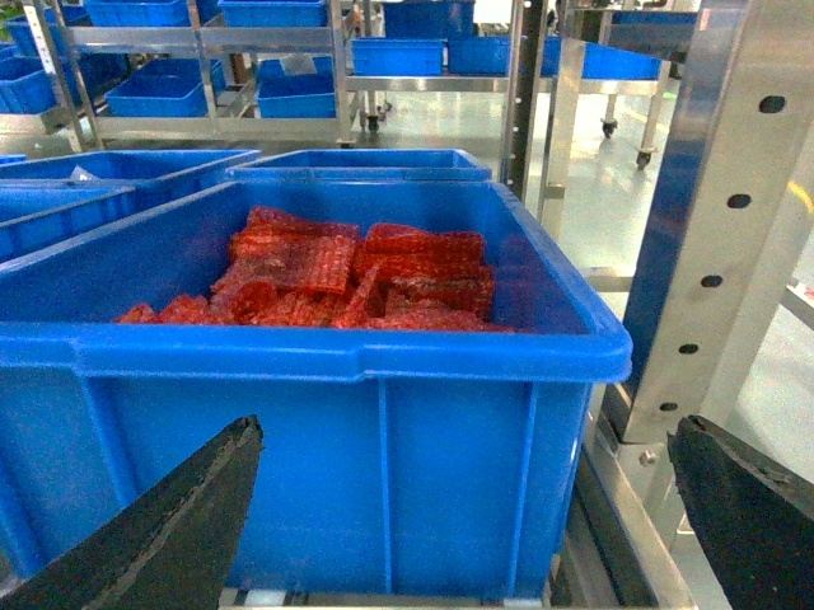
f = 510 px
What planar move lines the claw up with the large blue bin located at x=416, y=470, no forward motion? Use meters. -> 0.010m left, then 0.120m down
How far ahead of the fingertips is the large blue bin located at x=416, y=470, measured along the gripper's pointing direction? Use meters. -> 0.101m
